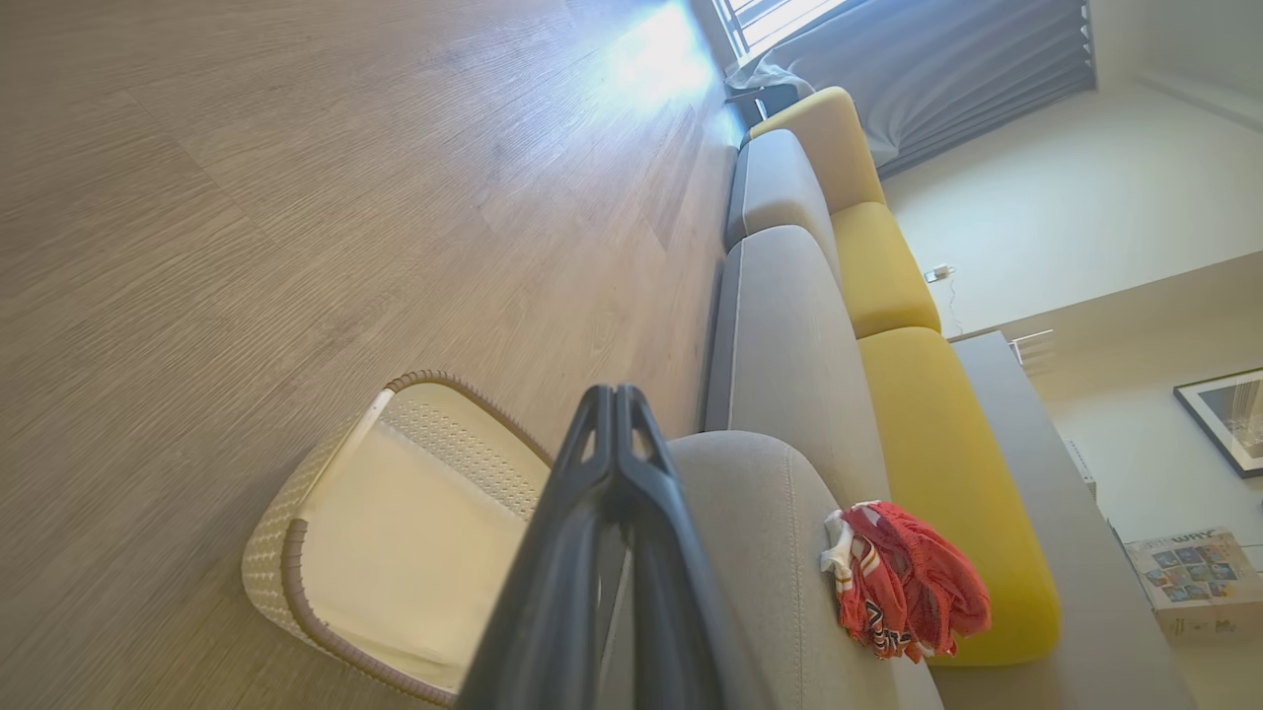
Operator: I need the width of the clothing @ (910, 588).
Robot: 15.0 cm
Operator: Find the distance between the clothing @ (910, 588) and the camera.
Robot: 54.1 cm
